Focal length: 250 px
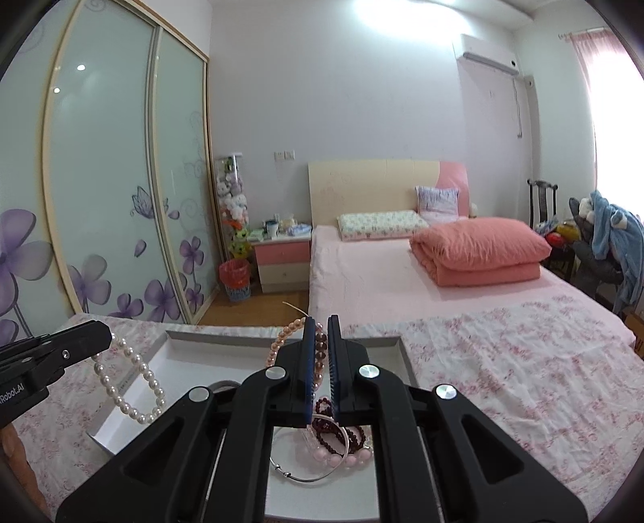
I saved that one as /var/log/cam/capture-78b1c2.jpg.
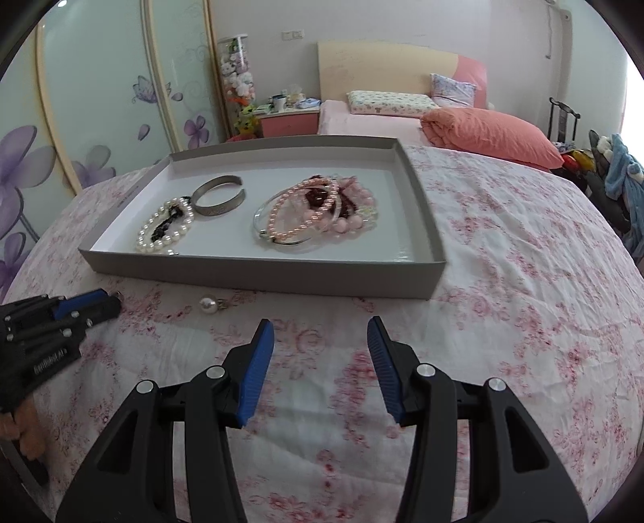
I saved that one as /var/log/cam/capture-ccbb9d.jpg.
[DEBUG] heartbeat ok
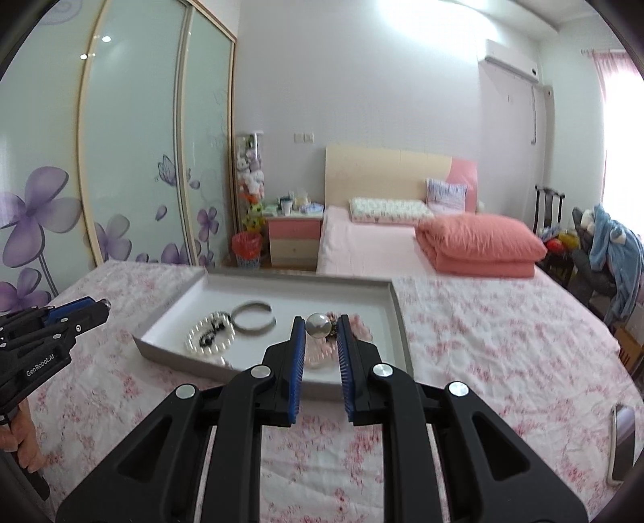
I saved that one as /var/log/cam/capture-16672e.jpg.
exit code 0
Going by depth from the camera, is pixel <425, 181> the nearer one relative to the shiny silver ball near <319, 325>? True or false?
False.

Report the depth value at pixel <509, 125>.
Pixel <509, 125> has a depth from the camera of 1.77 m.

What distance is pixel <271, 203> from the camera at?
Pixel <271, 203> lies at roughly 2.25 m from the camera.

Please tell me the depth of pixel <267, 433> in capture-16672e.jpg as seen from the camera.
Pixel <267, 433> in capture-16672e.jpg has a depth from the camera of 0.18 m.

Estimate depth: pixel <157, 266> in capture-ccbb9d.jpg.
The distance between the lens and pixel <157, 266> in capture-ccbb9d.jpg is 0.15 m.

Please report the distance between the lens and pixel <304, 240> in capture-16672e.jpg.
From where the picture was taken, pixel <304, 240> in capture-16672e.jpg is about 2.05 m away.

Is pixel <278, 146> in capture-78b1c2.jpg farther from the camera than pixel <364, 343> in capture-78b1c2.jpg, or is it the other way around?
Ranking pixel <278, 146> in capture-78b1c2.jpg and pixel <364, 343> in capture-78b1c2.jpg by depth, the farther comes out as pixel <278, 146> in capture-78b1c2.jpg.

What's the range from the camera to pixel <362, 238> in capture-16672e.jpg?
The distance between the lens and pixel <362, 238> in capture-16672e.jpg is 1.54 m.

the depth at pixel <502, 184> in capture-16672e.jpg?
Looking through the camera, pixel <502, 184> in capture-16672e.jpg is about 2.05 m away.

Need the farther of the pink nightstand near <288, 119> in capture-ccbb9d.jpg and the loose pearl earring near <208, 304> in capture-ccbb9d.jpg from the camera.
Between the loose pearl earring near <208, 304> in capture-ccbb9d.jpg and the pink nightstand near <288, 119> in capture-ccbb9d.jpg, the one that lies farther from the camera is the pink nightstand.

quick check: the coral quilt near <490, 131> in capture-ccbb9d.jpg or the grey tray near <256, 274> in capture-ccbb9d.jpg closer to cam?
Between the grey tray near <256, 274> in capture-ccbb9d.jpg and the coral quilt near <490, 131> in capture-ccbb9d.jpg, the nearer to the camera turns out to be the grey tray.

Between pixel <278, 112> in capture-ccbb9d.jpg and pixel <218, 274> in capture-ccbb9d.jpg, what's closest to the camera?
For pixel <278, 112> in capture-ccbb9d.jpg versus pixel <218, 274> in capture-ccbb9d.jpg, closer to the camera is pixel <218, 274> in capture-ccbb9d.jpg.

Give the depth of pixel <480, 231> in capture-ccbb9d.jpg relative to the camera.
Measured from the camera, pixel <480, 231> in capture-ccbb9d.jpg is 0.19 m away.

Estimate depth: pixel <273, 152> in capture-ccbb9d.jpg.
Along the camera's viewing axis, pixel <273, 152> in capture-ccbb9d.jpg is 0.29 m out.

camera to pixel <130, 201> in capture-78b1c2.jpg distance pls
From the lens, pixel <130, 201> in capture-78b1c2.jpg is about 1.03 m away.

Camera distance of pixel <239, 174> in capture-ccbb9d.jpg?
From where the picture was taken, pixel <239, 174> in capture-ccbb9d.jpg is about 0.28 m away.

